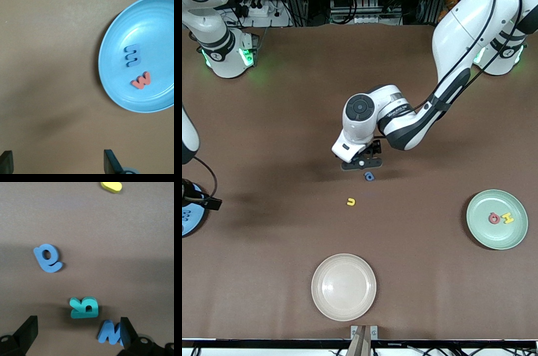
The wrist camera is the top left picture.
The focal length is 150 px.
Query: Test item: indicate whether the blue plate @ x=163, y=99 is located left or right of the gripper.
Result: right
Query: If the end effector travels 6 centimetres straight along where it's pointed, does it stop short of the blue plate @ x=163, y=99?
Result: yes
